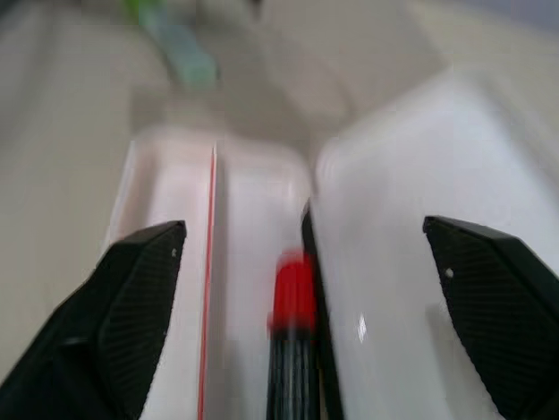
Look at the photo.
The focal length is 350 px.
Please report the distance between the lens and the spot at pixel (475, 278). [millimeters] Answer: Somewhere near 79 mm.
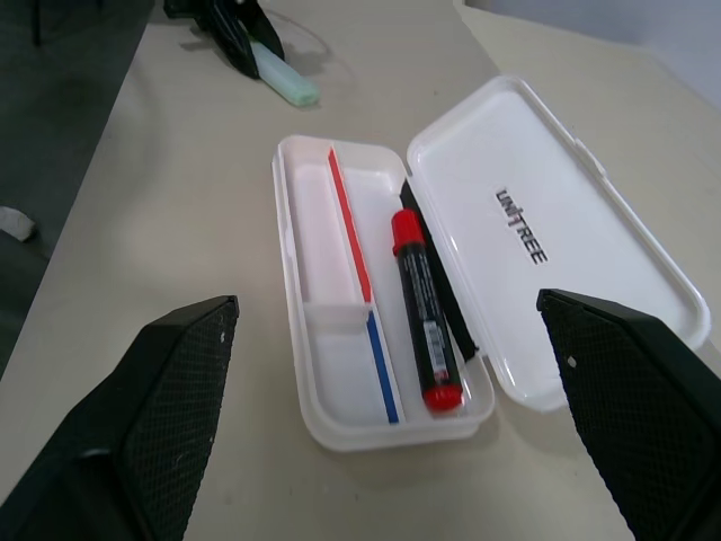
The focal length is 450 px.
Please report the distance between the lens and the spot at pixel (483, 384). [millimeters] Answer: Somewhere near 215 mm.
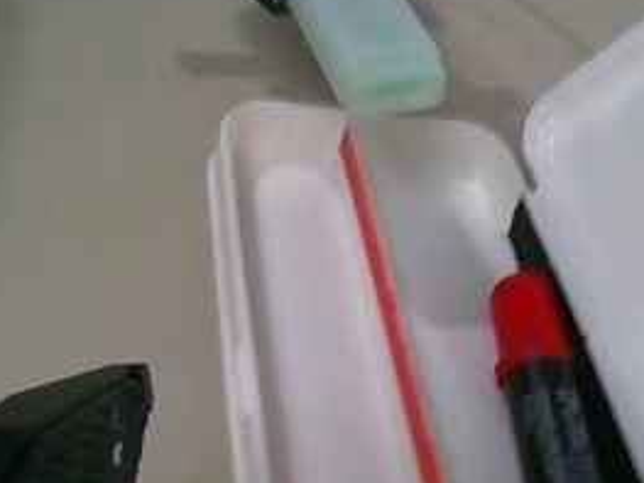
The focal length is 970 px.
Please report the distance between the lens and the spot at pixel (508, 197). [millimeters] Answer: Somewhere near 286 mm.
